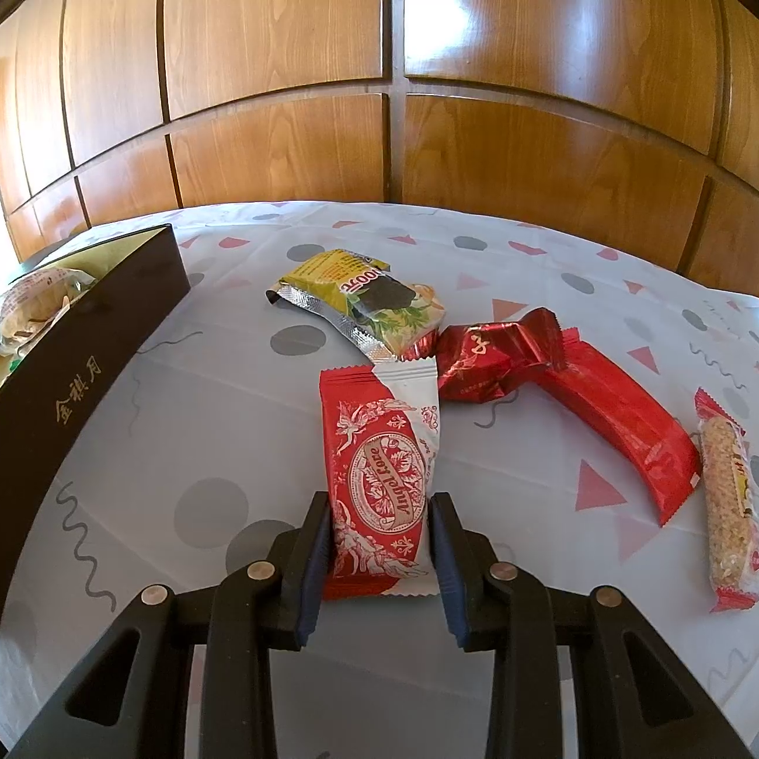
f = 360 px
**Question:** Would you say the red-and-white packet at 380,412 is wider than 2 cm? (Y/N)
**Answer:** Y

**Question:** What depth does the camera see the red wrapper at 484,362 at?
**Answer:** around 14.9 cm

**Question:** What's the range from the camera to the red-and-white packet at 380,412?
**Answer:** around 13.0 cm

